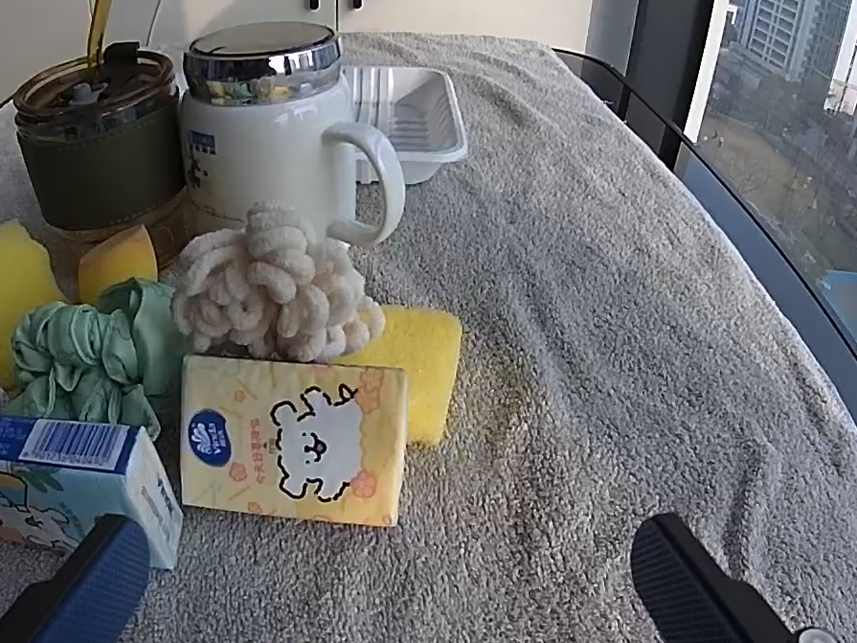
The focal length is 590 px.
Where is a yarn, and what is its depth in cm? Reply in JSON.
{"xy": [271, 288], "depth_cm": 16.6}
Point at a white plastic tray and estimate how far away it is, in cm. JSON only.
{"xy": [410, 103], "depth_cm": 48.0}
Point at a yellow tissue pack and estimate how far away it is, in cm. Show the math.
Position in the image: (277, 436)
Edges: (181, 432), (404, 448)
Span in the image = √((404 − 181)² + (448 − 432)²) = 224 px
Physical span ≈ 7.3 cm
Distance from the camera = focal length × physical span ÷ span in the image = 590 × 7.3 ÷ 224 = 19.2 cm
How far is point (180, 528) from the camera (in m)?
0.192
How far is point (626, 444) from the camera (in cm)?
22.5
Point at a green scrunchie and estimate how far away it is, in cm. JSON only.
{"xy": [106, 357], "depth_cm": 19.2}
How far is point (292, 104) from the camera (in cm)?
23.8
